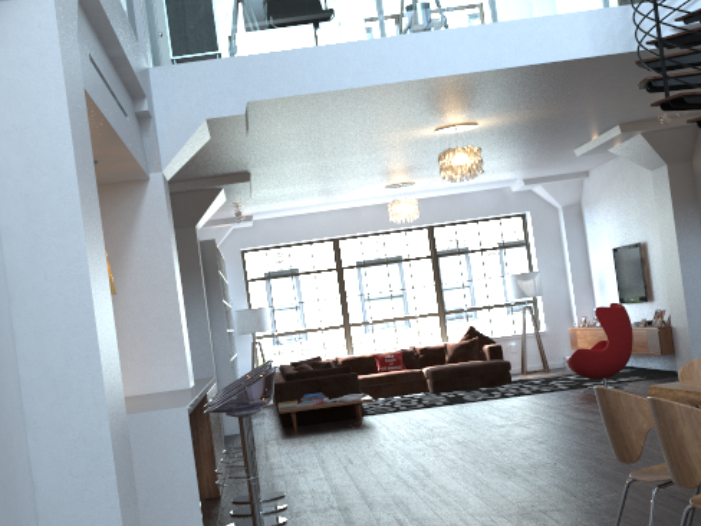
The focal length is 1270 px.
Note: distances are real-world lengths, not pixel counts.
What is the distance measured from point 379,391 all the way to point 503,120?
6868mm

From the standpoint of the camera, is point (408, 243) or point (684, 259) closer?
point (684, 259)

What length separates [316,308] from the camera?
821 inches

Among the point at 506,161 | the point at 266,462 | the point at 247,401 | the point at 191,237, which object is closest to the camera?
the point at 247,401

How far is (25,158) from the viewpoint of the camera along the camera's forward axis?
456 cm

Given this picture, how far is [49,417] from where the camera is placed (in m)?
4.52

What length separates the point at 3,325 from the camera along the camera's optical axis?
437 centimetres

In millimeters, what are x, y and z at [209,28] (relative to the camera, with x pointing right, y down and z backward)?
(-1100, -1817, -9916)

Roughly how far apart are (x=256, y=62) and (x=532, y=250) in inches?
465

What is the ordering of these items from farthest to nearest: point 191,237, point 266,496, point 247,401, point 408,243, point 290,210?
point 408,243 > point 290,210 > point 191,237 > point 266,496 > point 247,401

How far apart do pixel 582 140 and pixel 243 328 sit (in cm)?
667

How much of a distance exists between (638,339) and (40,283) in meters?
13.2

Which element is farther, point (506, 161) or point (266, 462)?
point (506, 161)

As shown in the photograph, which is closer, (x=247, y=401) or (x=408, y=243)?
(x=247, y=401)

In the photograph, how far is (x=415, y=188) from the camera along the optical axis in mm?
18961

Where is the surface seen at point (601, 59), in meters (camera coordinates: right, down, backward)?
(1.95, -1.59, -10.25)

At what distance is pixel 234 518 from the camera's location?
8488 millimetres

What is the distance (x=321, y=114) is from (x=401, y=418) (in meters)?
4.96

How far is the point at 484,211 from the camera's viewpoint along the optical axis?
2080cm

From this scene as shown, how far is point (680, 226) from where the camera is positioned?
15.4 m

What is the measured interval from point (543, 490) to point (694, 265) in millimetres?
7934

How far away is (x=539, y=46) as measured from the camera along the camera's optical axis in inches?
395

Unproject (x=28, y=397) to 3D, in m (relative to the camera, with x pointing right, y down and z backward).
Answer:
(-1.16, 0.48, -4.52)
